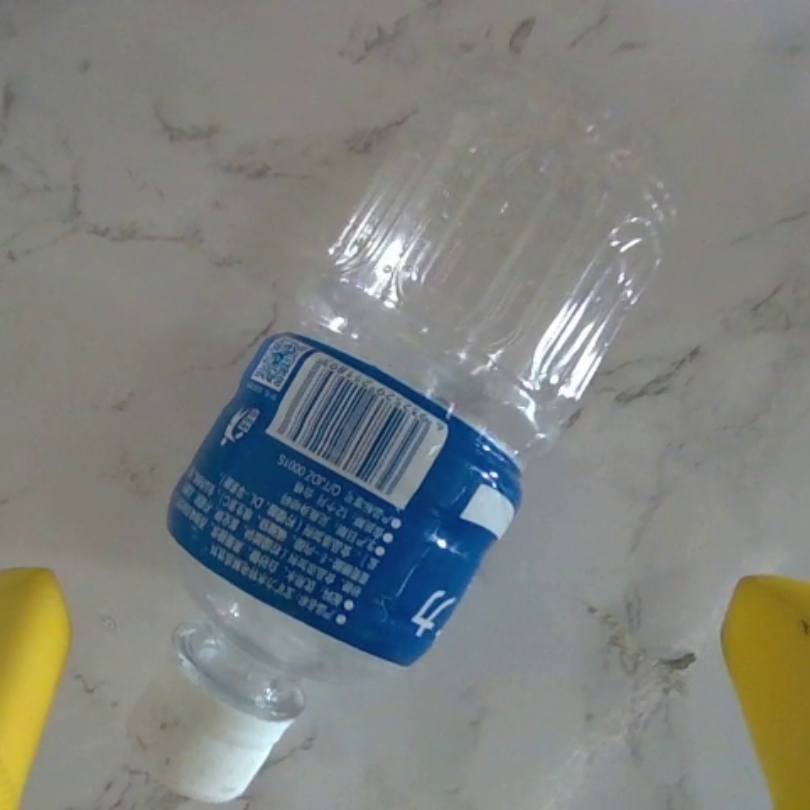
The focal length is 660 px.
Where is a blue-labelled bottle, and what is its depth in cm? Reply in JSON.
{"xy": [345, 498], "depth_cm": 11.6}
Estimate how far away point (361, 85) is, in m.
0.191
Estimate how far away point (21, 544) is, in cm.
16.9
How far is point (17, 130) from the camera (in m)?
0.183
